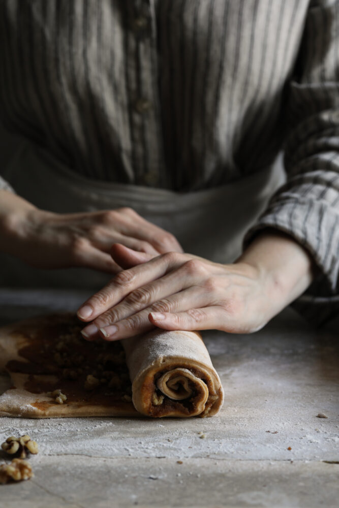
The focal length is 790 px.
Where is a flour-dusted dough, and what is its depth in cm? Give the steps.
Pixel: (173, 374)
Endpoints: (124, 340), (219, 409)
Apparent span = √((219 − 124)² + (409 − 340)²) = 117 px
Actual span ≈ 9.0 cm
Distance = focal length × actual span ÷ apparent span = 790 × 9.0 ÷ 117 = 60.8 cm
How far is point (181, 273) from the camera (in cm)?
67.7
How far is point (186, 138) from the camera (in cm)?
90.3
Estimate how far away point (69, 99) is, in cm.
88.6
